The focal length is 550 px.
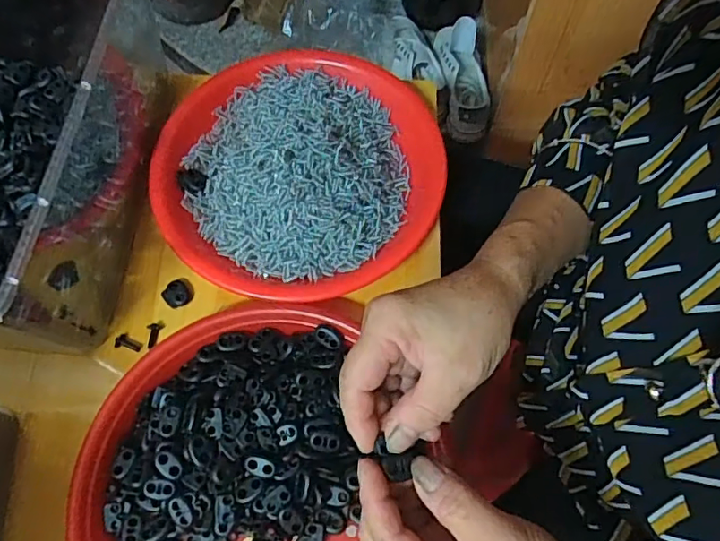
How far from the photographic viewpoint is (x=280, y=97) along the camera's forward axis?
46.0 cm

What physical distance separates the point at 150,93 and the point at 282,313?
0.728ft

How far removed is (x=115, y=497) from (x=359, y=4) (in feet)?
3.126

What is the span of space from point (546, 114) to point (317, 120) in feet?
2.091

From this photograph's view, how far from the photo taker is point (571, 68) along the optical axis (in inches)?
34.28

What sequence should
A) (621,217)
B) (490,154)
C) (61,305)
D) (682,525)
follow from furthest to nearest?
1. (490,154)
2. (61,305)
3. (621,217)
4. (682,525)

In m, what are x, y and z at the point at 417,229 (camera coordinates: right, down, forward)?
(0.045, -0.032, 0.423)

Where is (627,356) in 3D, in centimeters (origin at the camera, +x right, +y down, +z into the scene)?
(13.7, 4.4, 27.9)

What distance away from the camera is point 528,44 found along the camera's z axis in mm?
807

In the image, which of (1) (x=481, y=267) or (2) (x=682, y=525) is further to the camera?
(1) (x=481, y=267)

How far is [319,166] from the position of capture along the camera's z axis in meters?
0.404

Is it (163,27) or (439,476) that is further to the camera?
(163,27)

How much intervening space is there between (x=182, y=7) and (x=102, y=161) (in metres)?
0.758

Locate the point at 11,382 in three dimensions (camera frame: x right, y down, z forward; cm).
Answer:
(-31.0, 9.9, 48.5)

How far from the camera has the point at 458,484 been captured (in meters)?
0.270

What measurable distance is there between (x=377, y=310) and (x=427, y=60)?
33.73 inches

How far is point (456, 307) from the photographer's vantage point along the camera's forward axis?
27.2 cm

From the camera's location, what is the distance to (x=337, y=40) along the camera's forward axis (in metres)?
1.042

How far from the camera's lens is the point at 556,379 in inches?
15.75

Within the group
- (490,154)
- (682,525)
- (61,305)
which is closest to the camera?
(682,525)

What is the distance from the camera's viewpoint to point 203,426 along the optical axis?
1.139 feet

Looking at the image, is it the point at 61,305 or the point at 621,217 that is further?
the point at 61,305

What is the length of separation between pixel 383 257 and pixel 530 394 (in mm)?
149
